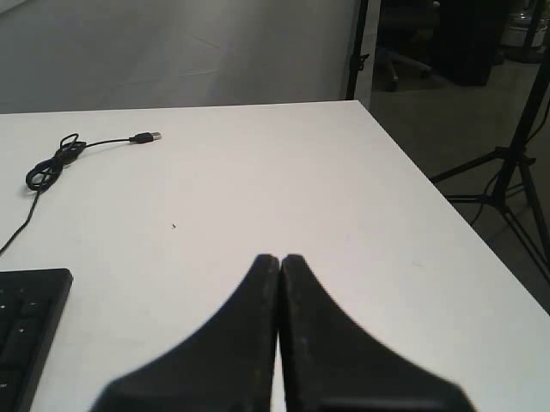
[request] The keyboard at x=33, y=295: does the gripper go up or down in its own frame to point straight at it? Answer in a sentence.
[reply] For pointing at the keyboard at x=33, y=295, the required vertical shift in the gripper's own frame is down.
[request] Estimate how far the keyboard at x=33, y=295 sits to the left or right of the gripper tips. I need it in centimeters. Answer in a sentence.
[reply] I need to move sideways to line up with the keyboard at x=33, y=295, and the move is 17.1 cm left.
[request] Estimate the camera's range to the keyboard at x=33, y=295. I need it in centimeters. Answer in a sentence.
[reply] From the lens, the keyboard at x=33, y=295 is about 30.4 cm away.
